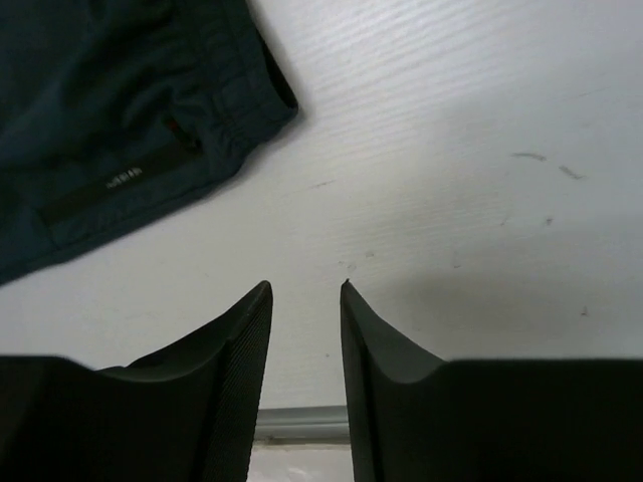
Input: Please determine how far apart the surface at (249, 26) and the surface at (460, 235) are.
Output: 16.3 centimetres.
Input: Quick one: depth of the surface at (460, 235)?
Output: 22.4 centimetres.
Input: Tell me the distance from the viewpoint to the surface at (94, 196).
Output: 28.9 centimetres.
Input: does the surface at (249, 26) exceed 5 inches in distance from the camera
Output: Yep.
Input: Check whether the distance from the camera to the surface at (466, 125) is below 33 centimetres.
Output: Yep.
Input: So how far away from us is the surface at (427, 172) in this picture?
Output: 21.9 centimetres.
